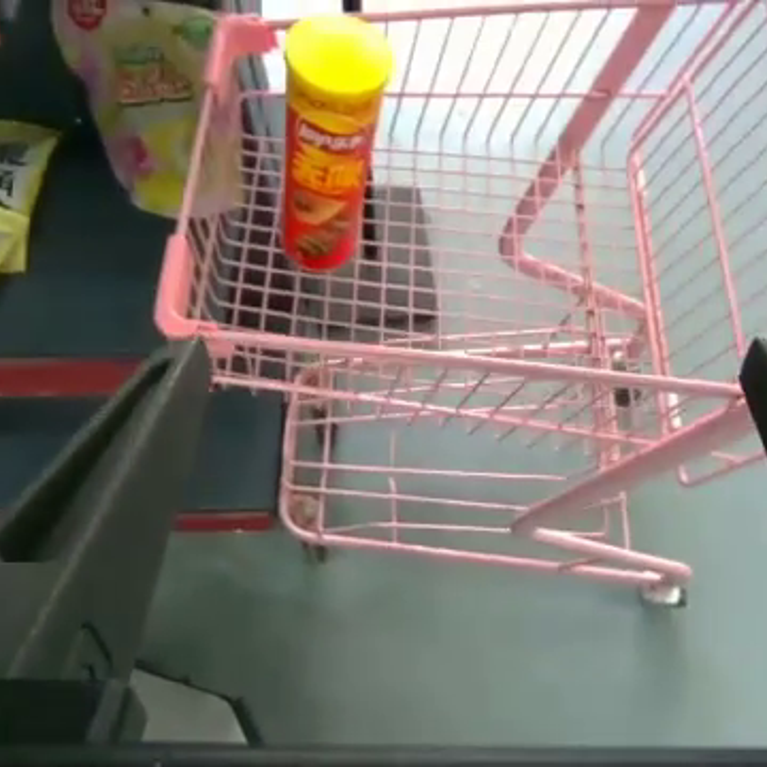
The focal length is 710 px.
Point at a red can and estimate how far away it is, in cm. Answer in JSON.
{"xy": [333, 139], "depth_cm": 47.0}
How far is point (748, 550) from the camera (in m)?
1.150
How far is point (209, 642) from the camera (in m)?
1.046
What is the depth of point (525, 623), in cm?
108.0
